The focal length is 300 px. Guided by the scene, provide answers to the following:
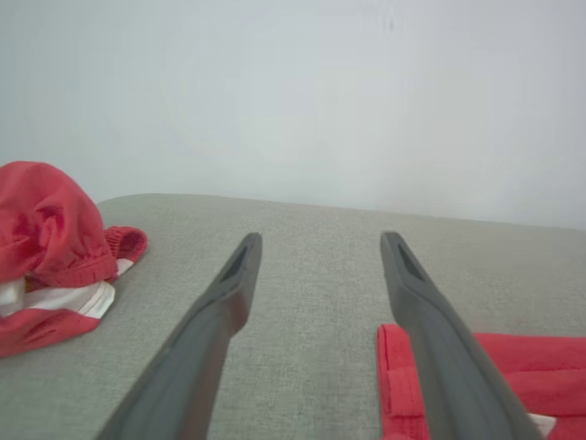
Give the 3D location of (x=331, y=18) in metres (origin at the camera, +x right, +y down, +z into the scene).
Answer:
(0.061, -0.315, 0.467)

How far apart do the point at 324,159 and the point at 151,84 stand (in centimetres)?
33.4

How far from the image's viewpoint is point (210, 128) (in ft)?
1.87

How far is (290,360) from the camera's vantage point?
20.7 cm

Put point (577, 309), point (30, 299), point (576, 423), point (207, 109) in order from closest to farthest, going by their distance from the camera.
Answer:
point (576, 423) < point (30, 299) < point (577, 309) < point (207, 109)

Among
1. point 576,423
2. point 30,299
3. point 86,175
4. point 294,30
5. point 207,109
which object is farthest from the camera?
point 86,175

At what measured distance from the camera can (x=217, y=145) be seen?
1.910 feet

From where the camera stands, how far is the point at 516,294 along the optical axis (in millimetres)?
263

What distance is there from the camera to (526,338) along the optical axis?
0.21 m

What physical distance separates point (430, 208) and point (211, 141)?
44.9 cm

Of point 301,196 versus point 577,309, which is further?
point 301,196

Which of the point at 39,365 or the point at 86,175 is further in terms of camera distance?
the point at 86,175

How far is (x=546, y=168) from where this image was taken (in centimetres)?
51.9

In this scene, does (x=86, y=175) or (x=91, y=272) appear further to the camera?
(x=86, y=175)

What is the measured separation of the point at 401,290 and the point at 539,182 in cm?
62.8

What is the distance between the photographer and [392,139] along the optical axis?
1.755ft

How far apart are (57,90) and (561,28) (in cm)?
86.8

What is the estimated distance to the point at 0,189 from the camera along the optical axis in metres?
0.21

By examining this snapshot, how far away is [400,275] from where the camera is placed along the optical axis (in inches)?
3.82

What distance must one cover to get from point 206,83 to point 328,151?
24.2cm

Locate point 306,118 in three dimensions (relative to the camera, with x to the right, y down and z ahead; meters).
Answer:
(0.024, -0.181, 0.539)

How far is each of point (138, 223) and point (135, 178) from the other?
0.29 metres

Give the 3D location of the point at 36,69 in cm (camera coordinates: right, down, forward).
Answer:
(-46.3, -27.2, 56.1)
